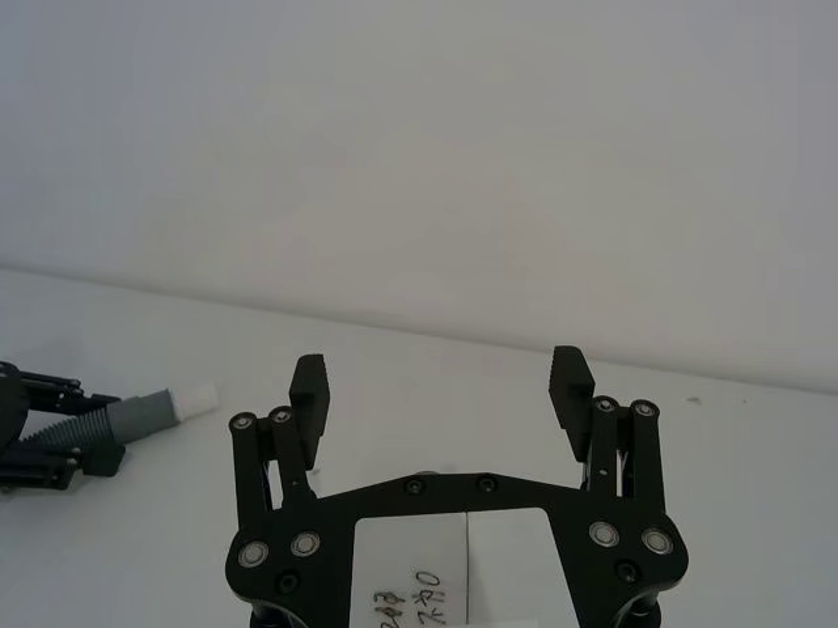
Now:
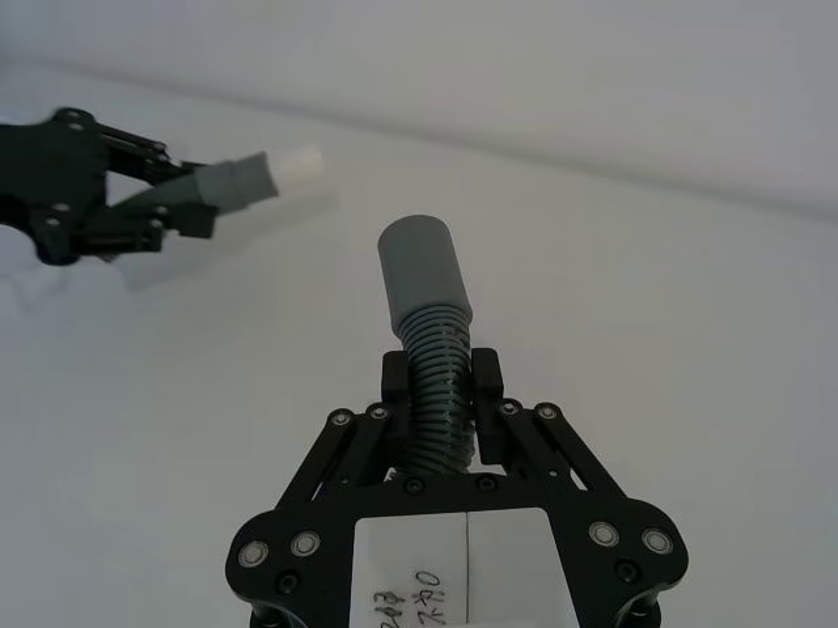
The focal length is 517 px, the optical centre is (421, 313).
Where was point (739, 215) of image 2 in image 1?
hidden
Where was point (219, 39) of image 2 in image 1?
[136, 228]
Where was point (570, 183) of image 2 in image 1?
[440, 344]
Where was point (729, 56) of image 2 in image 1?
[539, 256]
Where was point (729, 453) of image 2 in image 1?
hidden
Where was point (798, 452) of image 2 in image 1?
hidden
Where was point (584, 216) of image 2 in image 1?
[453, 369]
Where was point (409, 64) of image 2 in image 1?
[307, 254]
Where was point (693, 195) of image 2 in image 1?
[532, 351]
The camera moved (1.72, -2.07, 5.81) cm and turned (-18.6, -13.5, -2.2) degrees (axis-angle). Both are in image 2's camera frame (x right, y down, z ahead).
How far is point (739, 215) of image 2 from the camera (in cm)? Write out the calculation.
Same point in image 1: hidden, so can't triangulate
Estimated depth ~ 30.0 cm
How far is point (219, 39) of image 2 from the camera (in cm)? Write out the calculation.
Same point in image 1: (136, 228)
Lens distortion: small
Without the rotation = (136, 228) rotated by (18.6, 13.5, 2.2) degrees = (264, 48)
Shift in x = 264 - 219 = 45 px
Pixels from centre = 264 - 421 = -157 px
Depth = (focal length * move right - pixels from centre * move ahead) / shift = (517 * 1.72 - (-157) * 5.81) / 45 = (889.24 - (-912.17)) / 45 = 1801.41 / 45 = 40.0 cm
